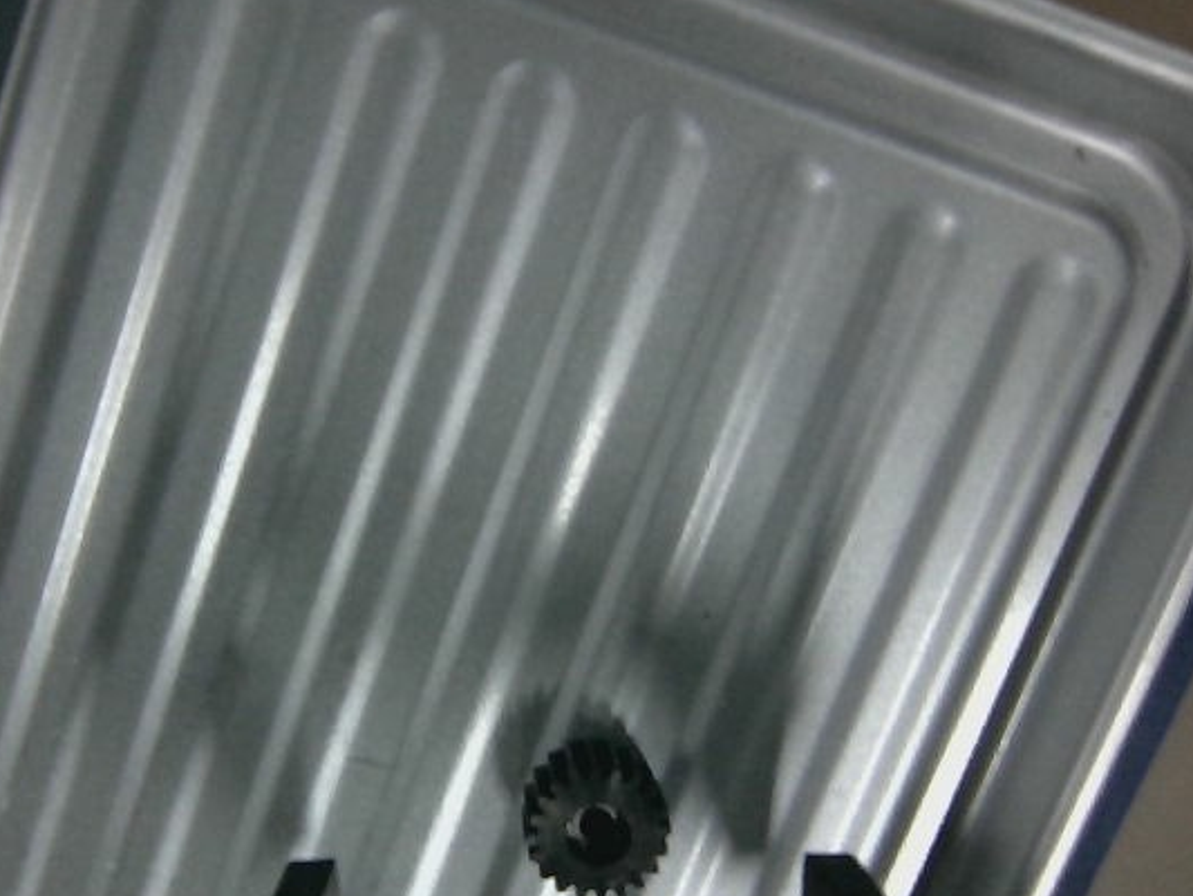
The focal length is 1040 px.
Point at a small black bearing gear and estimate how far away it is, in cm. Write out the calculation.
Location: (592, 814)
Edge pixels: (581, 737), (607, 889)
Size in the image = √((607 - 581)² + (889 - 737)²) = 154 px
True size ≈ 2.2 cm
Depth = focal length · true size / size in the image = 1040 · 2.2 / 154 = 14.9 cm
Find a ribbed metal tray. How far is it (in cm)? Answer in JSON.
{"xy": [706, 366], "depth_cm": 15.5}
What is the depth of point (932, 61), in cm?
14.8
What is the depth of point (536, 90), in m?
0.151
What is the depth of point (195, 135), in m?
0.153
